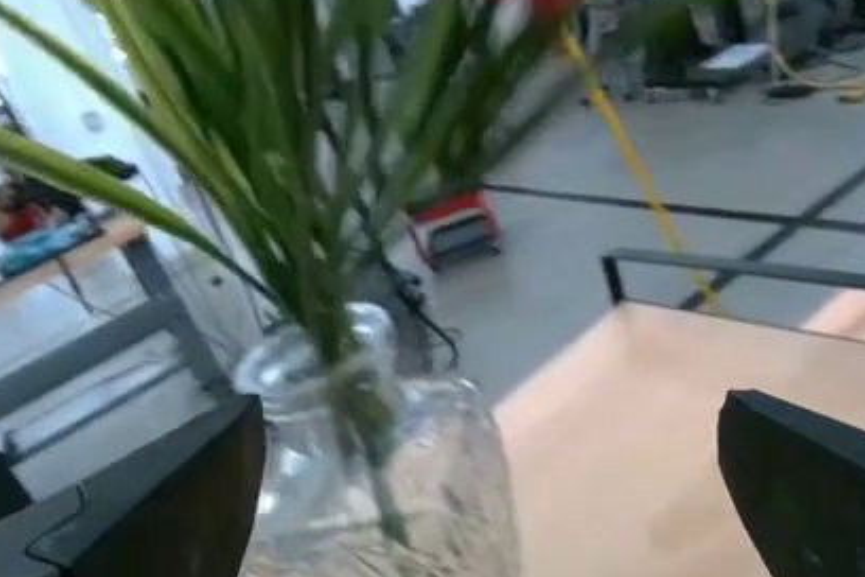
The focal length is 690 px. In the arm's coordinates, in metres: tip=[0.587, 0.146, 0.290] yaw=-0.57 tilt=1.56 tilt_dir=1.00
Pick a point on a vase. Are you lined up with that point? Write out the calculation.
Vase: pixel (384, 546)
Where the gripper would land if lowered straight down: below the image
Gap right in the image ~ -0.039 m
Gap up in the image ~ 0.050 m
Image right, in the arm's axes = (cos(yaw), sin(yaw)) = (cos(-0.57), sin(-0.57)) = (0.842, -0.540)
Image up, in the arm's axes = (-sin(yaw), cos(yaw)) = (0.540, 0.842)
Move = gap right * image right + gap up * image up = -0.039 * (0.842, -0.540) + 0.050 * (0.540, 0.842) = (-0.006, 0.063) m
Target = tip + move = (0.587, 0.146) + (-0.006, 0.063) = (0.581, 0.209) m
Length of the move = sqrt((-0.006)**2 + 0.063**2) = 0.063 m
Lined up (within 0.02 m)? 0.063 >= 0.02, so no
